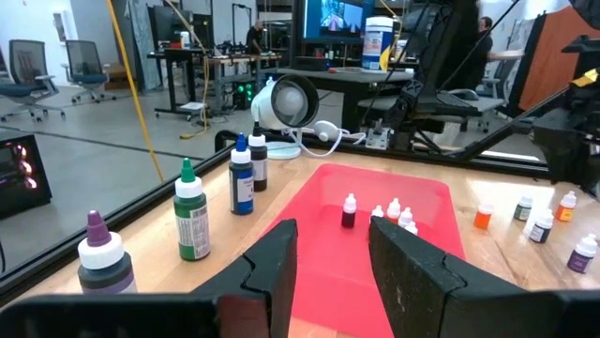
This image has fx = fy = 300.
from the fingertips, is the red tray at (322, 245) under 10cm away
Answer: No
